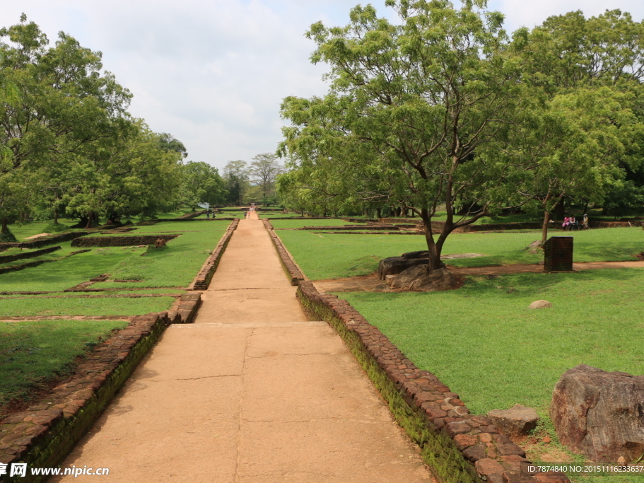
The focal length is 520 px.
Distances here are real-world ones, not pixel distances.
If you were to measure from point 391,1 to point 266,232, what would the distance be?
23297 millimetres

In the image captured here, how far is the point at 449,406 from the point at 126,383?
3.59 metres

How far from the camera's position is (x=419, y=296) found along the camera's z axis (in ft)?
36.6

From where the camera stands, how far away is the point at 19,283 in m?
14.8

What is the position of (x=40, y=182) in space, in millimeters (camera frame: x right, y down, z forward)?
(-10436, -2202, 19196)

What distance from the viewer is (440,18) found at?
36.6 ft

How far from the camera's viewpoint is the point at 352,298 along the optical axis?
36.5ft

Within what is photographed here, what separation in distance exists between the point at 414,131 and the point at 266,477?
31.8 ft

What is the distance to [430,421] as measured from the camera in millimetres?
3991

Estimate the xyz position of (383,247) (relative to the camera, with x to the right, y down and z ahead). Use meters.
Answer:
(2.55, 0.26, 21.44)

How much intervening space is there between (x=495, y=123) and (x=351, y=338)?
7.80 meters

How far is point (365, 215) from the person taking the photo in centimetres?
5053

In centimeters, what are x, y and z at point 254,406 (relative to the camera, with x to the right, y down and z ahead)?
(-65, 160, 501)

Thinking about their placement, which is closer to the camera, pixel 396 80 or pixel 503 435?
pixel 503 435

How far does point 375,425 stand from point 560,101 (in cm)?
1417

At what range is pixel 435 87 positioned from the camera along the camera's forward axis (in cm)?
1203

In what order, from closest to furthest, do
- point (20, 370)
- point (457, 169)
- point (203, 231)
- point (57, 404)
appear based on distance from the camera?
1. point (57, 404)
2. point (20, 370)
3. point (457, 169)
4. point (203, 231)

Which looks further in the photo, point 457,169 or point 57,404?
point 457,169

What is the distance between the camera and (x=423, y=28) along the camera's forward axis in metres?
11.4

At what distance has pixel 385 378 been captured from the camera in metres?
5.18

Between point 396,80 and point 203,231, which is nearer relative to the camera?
point 396,80

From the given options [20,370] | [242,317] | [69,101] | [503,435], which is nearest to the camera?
[503,435]

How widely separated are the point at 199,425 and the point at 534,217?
34128 millimetres
